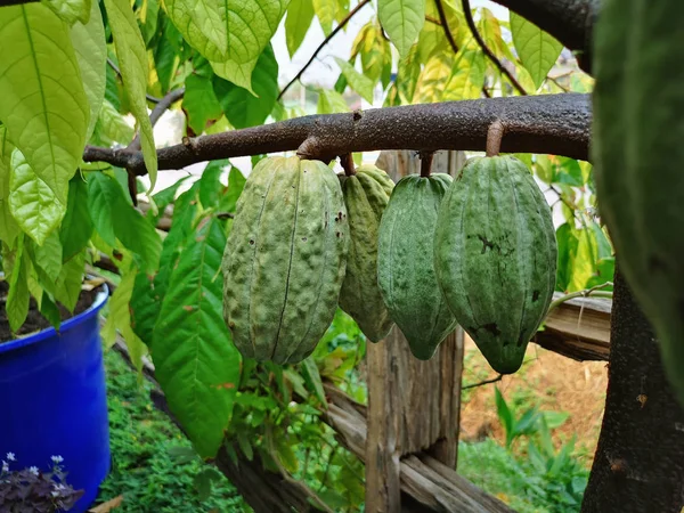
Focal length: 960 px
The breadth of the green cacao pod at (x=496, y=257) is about 8.4 centimeters.
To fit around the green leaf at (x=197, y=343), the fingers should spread 8.3 centimeters.
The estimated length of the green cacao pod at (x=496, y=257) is 15.0 centimeters.
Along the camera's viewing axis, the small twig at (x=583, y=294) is 118.0 centimeters out.
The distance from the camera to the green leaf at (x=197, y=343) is 103.3 centimeters.
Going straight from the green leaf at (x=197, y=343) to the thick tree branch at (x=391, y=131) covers 38.7 centimeters.
